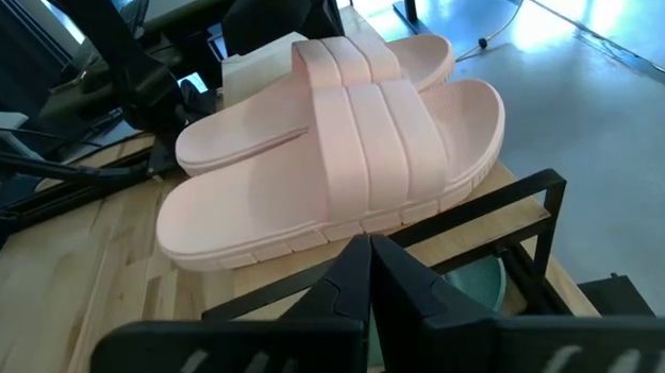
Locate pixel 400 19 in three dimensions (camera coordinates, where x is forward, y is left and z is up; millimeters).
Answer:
(2591, -514, 1259)

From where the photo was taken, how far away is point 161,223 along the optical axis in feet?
0.784

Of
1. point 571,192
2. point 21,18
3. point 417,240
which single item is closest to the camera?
point 417,240

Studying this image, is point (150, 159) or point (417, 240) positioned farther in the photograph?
point (150, 159)

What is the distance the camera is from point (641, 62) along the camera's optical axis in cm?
159.0

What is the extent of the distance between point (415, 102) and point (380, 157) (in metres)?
0.047

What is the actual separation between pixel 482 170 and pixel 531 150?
1491 millimetres

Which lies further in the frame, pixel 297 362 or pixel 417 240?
pixel 417 240

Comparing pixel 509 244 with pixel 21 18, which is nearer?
pixel 509 244

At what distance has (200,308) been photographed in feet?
1.321

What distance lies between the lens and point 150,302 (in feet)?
1.420

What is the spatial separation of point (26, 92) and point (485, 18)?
3246mm

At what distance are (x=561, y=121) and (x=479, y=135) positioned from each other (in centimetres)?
162.3

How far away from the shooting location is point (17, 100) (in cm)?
246.4

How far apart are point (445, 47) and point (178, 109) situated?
18.25 inches

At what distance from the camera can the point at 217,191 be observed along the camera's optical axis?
24.8 cm

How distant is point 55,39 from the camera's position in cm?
274.2

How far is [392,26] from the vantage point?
2559mm

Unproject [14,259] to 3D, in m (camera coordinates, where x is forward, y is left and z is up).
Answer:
(0.583, 0.530, -0.122)

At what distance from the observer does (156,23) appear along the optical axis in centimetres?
73.7

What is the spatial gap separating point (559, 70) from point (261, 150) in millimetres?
1961

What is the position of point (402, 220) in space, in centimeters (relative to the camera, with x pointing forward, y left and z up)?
(19.3, -3.9, -1.9)

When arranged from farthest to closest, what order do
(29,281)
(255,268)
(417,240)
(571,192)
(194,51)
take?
(571,192) > (194,51) > (29,281) > (255,268) > (417,240)
